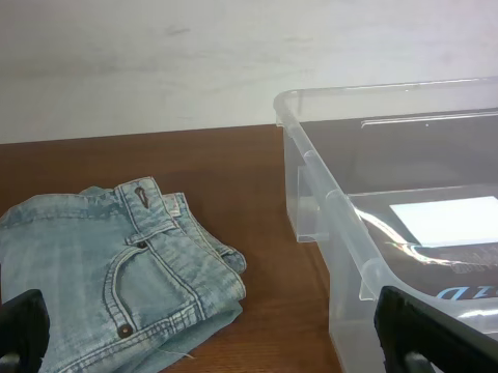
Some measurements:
Operator: If the image centre were the origin and the x-axis pointed left, would the container seen at (415, 155)'s x value be negative or positive?
Robot: negative
Operator: To reach the container seen at (415, 155) from the image centre, should the gripper move towards or away from the image's left edge?
Robot: away from
